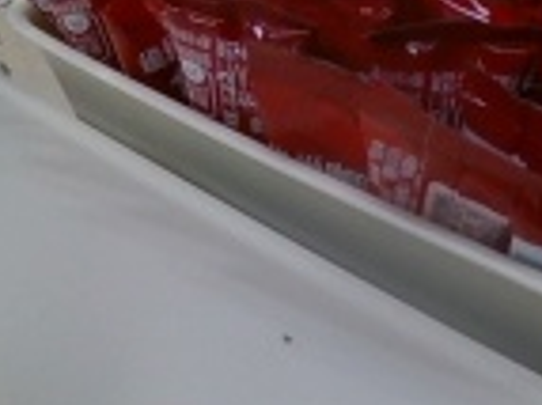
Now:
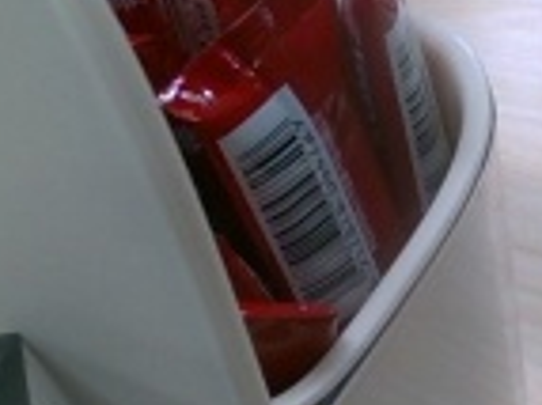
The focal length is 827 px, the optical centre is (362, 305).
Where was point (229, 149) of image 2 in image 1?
out of view
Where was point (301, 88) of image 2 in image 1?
out of view
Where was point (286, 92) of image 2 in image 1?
out of view
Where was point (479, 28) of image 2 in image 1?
out of view
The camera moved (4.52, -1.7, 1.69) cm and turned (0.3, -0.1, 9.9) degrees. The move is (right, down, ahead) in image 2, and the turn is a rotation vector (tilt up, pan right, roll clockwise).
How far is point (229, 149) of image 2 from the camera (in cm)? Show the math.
Same point in image 1: out of view, so can't triangulate
Depth ≈ 9.3 cm
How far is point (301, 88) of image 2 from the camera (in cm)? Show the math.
Same point in image 1: out of view, so can't triangulate
Depth ≈ 9.8 cm
